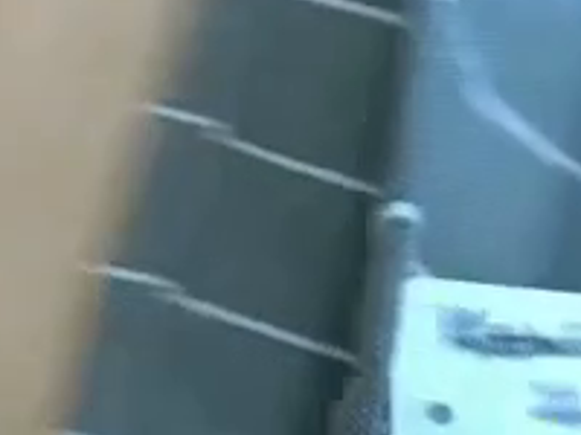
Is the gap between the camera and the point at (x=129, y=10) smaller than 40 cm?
yes
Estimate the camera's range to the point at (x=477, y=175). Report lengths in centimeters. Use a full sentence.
Measured from the camera, the point at (x=477, y=175) is 18.4 cm away.
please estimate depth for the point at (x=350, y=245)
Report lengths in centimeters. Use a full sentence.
In this image, the depth of the point at (x=350, y=245) is roughly 17.8 cm.
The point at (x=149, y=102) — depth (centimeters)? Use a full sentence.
The distance from the camera to the point at (x=149, y=102) is 18.2 cm.
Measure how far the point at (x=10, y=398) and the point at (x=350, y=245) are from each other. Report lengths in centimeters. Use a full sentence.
A straight line from the point at (x=10, y=398) to the point at (x=350, y=245) would be 6.9 cm long.
